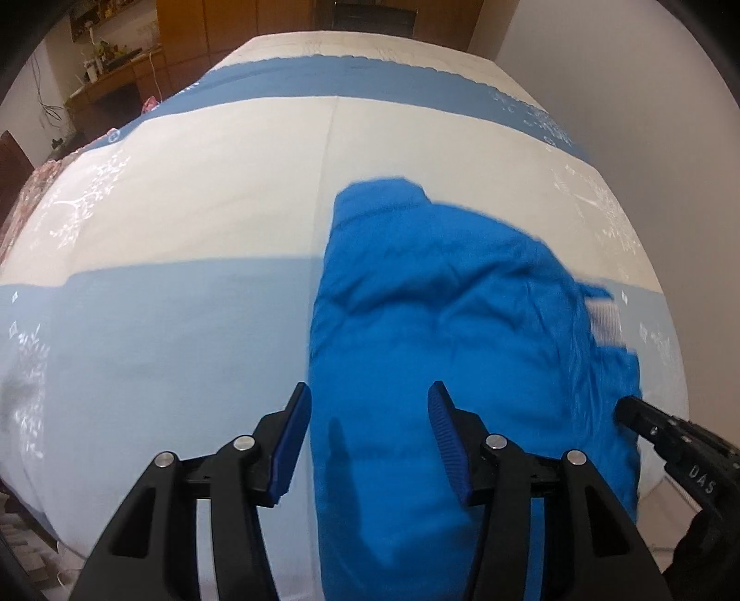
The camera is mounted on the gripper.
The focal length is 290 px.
Depth ordering question: pixel (590, 245) in front of pixel (407, 369) relative to the camera?
A. Yes
B. No

B

Calculate the distance from pixel (452, 275) to pixel (510, 103).
A. 14.6 inches
B. 27.8 inches

B

Let me know the depth of pixel (365, 398).
A. 2.6 inches
B. 11.0 inches
C. 1.3 inches
D. 5.4 inches

D

Depth reading at pixel (452, 275)?
A. 6.3 inches
B. 1.7 inches
C. 3.3 inches
D. 0.9 inches

A

Distance of pixel (281, 364) relative to pixel (429, 167)?
A. 11.4 inches
B. 5.7 inches

A

As seen in the photo, which lies farther from the camera: pixel (429, 167) or pixel (510, 103)?
A. pixel (510, 103)
B. pixel (429, 167)

A

What is the distance between pixel (365, 398) and pixel (407, 369), measured point to point?
A. 1.6 inches
B. 1.0 inches
C. 3.9 inches
D. 2.5 inches

B

